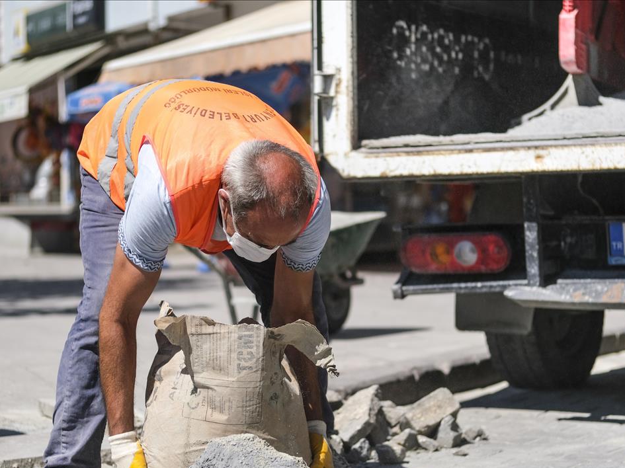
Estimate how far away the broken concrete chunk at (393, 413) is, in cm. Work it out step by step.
Endpoints: (391, 401), (391, 427)
Actual size ~ 11.1 cm
Size in pixels = 427 - 401 = 26 px
Focal length ~ 1000 px
Depth = focal length * actual size / size in pixels = 1000 * 11.1 / 26 = 426.9 cm
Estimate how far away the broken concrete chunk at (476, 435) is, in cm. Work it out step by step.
Endpoints: (462, 437), (485, 432)
Actual size ~ 10.4 cm
Size in pixels = sqrt((485 - 462)**2 + (437 - 432)**2) = 24 px
Depth = focal length * actual size / size in pixels = 1000 * 10.4 / 24 = 433.3 cm
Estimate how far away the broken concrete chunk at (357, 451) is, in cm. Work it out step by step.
Endpoints: (347, 450), (372, 450)
Actual size ~ 9.9 cm
Size in pixels = 372 - 347 = 25 px
Depth = focal length * actual size / size in pixels = 1000 * 9.9 / 25 = 396.0 cm
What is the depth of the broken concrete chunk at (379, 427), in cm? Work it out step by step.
Endpoints: (383, 411), (372, 444)
Actual size ~ 14.4 cm
Size in pixels = sqrt((383 - 372)**2 + (444 - 411)**2) = 35 px
Depth = focal length * actual size / size in pixels = 1000 * 14.4 / 35 = 411.4 cm
